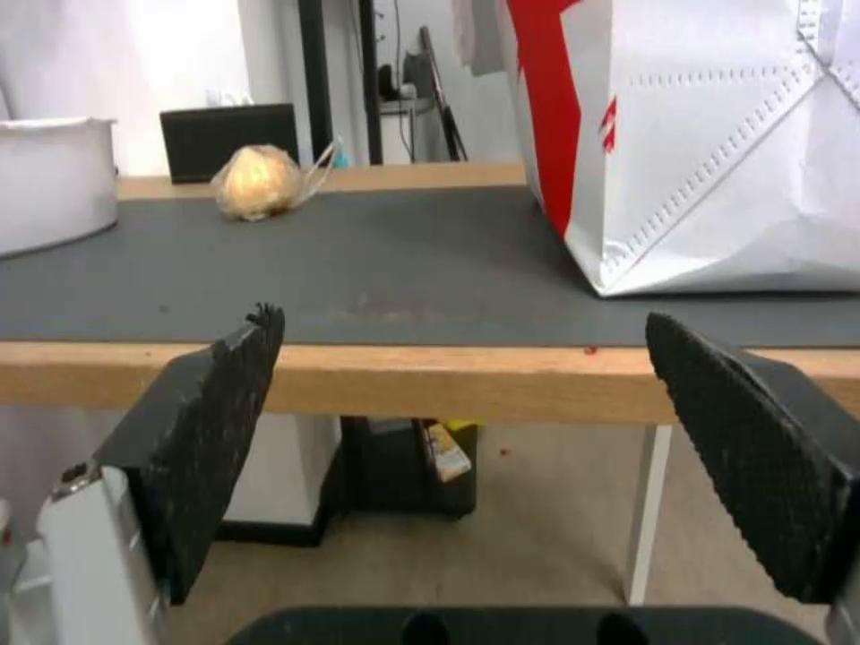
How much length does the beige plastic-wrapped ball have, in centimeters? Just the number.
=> 9.5
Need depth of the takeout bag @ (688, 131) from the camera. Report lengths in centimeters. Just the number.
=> 25.6
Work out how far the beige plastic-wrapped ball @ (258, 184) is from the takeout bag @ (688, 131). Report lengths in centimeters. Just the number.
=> 42.8
